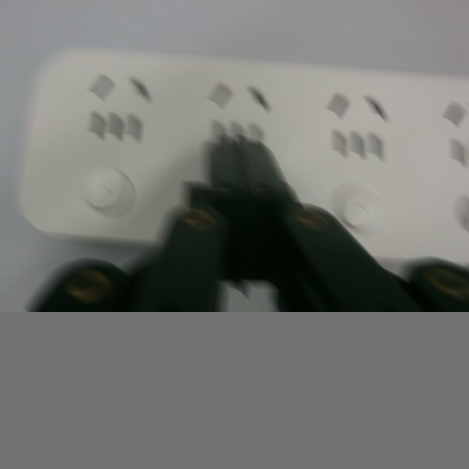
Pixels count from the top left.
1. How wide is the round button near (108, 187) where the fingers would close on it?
approximately 1.4 cm
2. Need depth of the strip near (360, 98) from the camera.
approximately 11.8 cm
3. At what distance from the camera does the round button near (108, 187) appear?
approximately 10.9 cm
